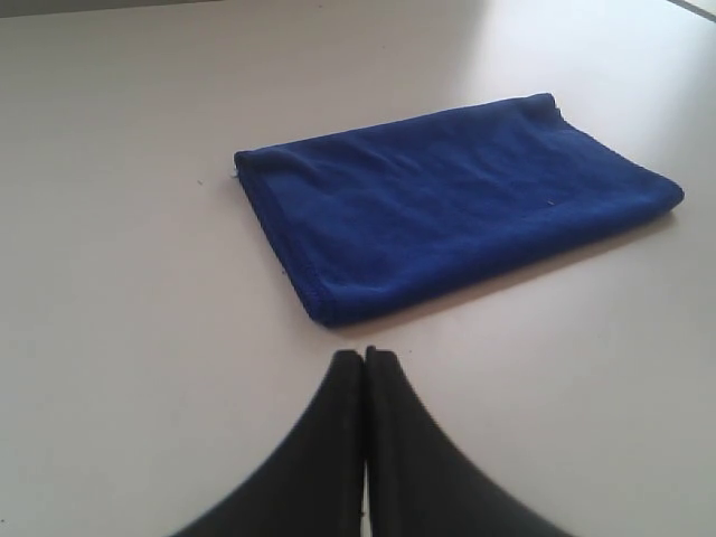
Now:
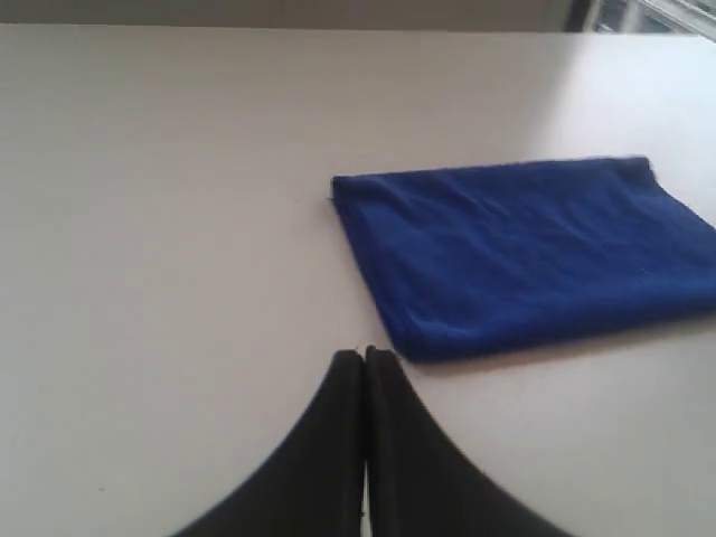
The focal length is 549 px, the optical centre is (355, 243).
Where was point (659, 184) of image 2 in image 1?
[564, 118]
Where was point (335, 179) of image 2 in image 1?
[237, 155]
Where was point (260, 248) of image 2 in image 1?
[165, 237]
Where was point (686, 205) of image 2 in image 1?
[591, 135]
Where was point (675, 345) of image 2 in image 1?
[584, 271]
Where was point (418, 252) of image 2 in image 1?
[329, 217]
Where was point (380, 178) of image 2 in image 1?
[286, 148]
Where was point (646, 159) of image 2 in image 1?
[550, 96]
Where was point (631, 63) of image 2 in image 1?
[536, 2]
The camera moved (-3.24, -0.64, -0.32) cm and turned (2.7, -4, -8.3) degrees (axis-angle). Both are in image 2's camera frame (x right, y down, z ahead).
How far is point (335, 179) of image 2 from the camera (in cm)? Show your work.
Match in image 1: (237, 155)
Lens distortion: small
With the camera's turn undone = (237, 155) rotated by (-2.7, 4, 8.3) degrees = (289, 169)
Shift in x = 289 − 335 = -46 px
Pixels from centre = 289 − 355 = -66 px
Depth = (focal length × move right − pixels from centre × move ahead) / shift = (549 × (-3.24) − (-66) × (-0.32)) / (-46) = (-1778.76 − 21.12) / (-46) = -1799.88 / (-46) = 39.1 cm
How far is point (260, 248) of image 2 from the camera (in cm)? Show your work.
Match in image 1: (165, 237)
Lens distortion: small
With the camera's turn undone = (165, 237) rotated by (-2.7, 4, 8.3) degrees = (208, 239)
Shift in x = 208 − 260 = -52 px
Pixels from centre = 208 − 355 = -147 px
Depth = (focal length × move right − pixels from centre × move ahead) / shift = (549 × (-3.24) − (-147) × (-0.32)) / (-52) = (-1778.76 − 47.04) / (-52) = -1825.8 / (-52) = 35.1 cm
